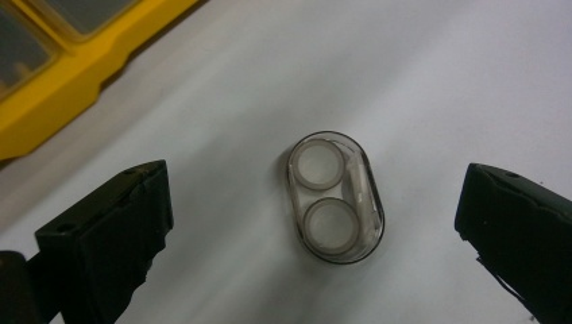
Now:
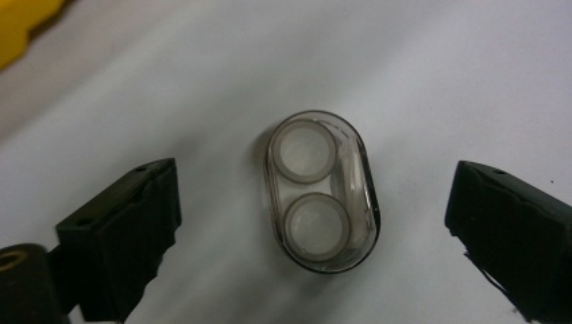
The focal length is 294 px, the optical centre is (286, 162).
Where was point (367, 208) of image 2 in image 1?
[373, 210]
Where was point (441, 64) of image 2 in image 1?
[433, 87]
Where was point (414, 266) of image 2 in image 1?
[420, 261]
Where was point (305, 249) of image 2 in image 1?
[322, 244]
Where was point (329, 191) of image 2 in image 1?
[341, 196]
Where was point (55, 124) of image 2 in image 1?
[119, 153]
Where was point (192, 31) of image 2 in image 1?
[223, 74]
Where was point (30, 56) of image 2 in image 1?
[100, 101]
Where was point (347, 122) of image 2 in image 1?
[352, 139]
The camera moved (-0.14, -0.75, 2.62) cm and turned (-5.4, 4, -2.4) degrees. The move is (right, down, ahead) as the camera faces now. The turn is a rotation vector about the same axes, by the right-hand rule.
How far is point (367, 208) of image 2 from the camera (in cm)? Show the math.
In image 1: (373, 210)
Lens distortion: small
Corrected for the turn = (373, 210) rotated by (5.4, -4, 2.4) degrees = (349, 184)
Shift in y = 184 - 208 = -24 px
Pixels from centre = 184 - 162 = 22 px
Depth = (focal length × move down - pixels from centre × move ahead) / shift = (294 × (-0.75) - 22 × 2.62) / (-24) = (-220.5 - 57.64) / (-24) = -278.14 / (-24) = 11.6 cm
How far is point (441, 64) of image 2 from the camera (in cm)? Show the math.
In image 1: (433, 87)
Lens distortion: small
Corrected for the turn = (433, 87) rotated by (5.4, -4, 2.4) degrees = (415, 66)
Shift in x = 415 - 441 = -26 px
Pixels from centre = 415 - 286 = 129 px
Depth = (focal length × move right - pixels from centre × move ahead) / shift = (294 × (-0.14) - 129 × 2.62) / (-26) = (-41.16 - 337.98) / (-26) = -379.14 / (-26) = 14.6 cm
